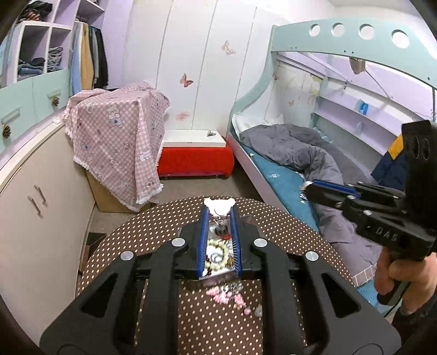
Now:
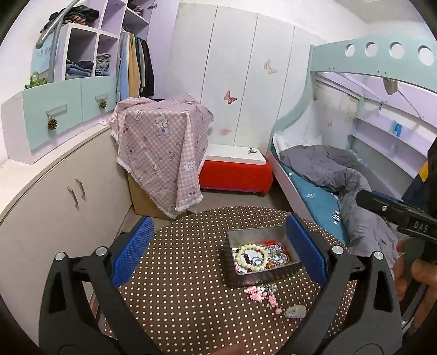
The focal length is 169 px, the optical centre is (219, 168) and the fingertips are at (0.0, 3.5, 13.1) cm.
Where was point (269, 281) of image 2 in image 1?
[232, 279]
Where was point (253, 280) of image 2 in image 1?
[214, 281]
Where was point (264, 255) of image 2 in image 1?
[224, 250]
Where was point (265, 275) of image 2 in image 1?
[228, 274]
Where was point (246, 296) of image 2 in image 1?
[209, 298]
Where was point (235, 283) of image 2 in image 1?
[195, 285]
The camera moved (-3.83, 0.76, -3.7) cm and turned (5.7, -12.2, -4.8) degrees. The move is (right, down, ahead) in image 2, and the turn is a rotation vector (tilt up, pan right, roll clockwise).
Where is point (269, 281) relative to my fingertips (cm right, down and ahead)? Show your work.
Same point in image 1: (232, 279)
Lens distortion: too large to triangulate
Depth by eye ≈ 25.5 cm
Right of the camera ≈ 9.3 cm
Down from the camera ≈ 21.1 cm
From the fingertips = (right, down, depth) − fingertips = (9.3, 21.1, 25.5) − (0.0, 3.5, 13.1) = (9.3, 17.6, 12.4) cm
Would the fingertips close on that exact spot? no
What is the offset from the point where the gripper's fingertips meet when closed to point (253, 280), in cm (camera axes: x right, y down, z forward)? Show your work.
Same point in image 1: (214, 281)
Lens distortion: too large to triangulate
Depth by eye ≈ 23.8 cm
Right of the camera ≈ 5.7 cm
Down from the camera ≈ 19.1 cm
From the fingertips = (right, down, depth) − fingertips = (5.7, 19.1, 23.8) − (0.0, 3.5, 13.1) = (5.7, 15.6, 10.7) cm
Would the fingertips close on that exact spot? no
